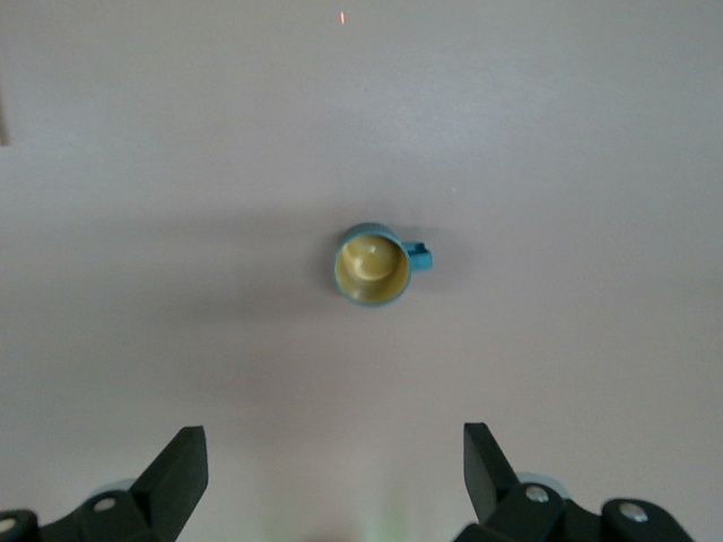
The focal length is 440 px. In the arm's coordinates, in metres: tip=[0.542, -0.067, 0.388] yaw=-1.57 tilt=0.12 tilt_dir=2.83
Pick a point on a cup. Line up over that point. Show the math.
Cup: pixel (375, 264)
Where the gripper would land: (364, 249)
Offset right in the image ≈ 0.014 m
Offset up in the image ≈ -0.018 m
Image right, in the arm's axes = (cos(yaw), sin(yaw)) = (cos(-1.57), sin(-1.57)) = (0.001, -1.000)
Image up, in the arm's axes = (-sin(yaw), cos(yaw)) = (1.000, 0.001)
Move = offset right × image right + offset up × image up = 0.014 × (0.001, -1.000) + (-0.018) × (1.000, 0.001) = (-0.018, -0.014) m
Target = tip + move = (0.542, -0.067) + (-0.018, -0.014) = (0.524, -0.081) m
Distance to move = √((-0.018)² + (-0.014)²) = 0.023 m
Lined up to begin with (within 0.02 m)? 0.023 ≥ 0.02, so no
